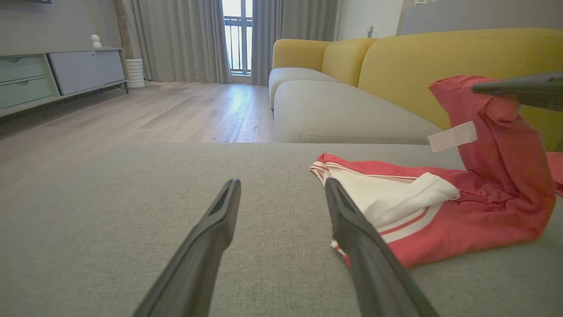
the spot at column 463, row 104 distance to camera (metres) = 0.26
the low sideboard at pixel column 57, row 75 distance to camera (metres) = 1.57
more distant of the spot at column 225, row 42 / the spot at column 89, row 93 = spot at column 225, row 42
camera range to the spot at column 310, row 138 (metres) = 0.64
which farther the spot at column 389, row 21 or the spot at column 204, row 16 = spot at column 204, row 16
